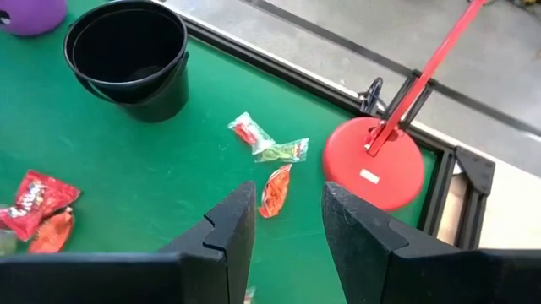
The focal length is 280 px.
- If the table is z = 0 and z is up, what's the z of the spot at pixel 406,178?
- Its height is 2.6 cm.
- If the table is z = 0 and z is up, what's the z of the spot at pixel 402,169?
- It's 2.6 cm up.
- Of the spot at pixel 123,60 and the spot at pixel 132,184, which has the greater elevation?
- The spot at pixel 123,60 is higher.
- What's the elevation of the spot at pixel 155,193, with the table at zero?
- Its height is 0.0 cm.
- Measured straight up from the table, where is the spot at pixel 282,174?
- It's 2.2 cm up.
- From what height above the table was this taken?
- The camera is at 37.8 cm.
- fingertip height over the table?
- The tips are 27.2 cm up.
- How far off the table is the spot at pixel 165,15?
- Its height is 10.4 cm.
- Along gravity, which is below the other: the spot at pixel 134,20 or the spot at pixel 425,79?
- The spot at pixel 134,20 is lower.
